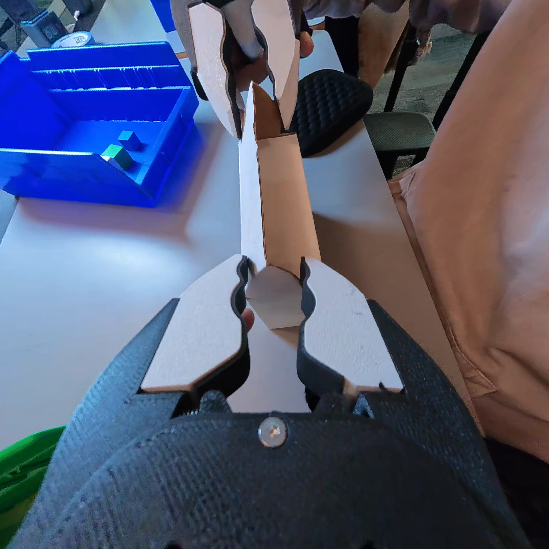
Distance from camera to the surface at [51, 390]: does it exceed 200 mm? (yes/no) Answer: yes
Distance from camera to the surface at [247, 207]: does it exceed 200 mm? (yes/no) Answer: no
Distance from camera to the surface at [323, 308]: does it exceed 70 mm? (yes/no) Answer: yes
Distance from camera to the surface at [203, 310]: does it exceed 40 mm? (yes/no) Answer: yes
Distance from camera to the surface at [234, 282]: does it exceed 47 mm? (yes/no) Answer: yes
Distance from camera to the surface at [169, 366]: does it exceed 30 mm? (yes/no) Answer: yes
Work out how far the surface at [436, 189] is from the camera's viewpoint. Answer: 243 mm
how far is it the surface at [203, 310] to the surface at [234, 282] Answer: 21 mm
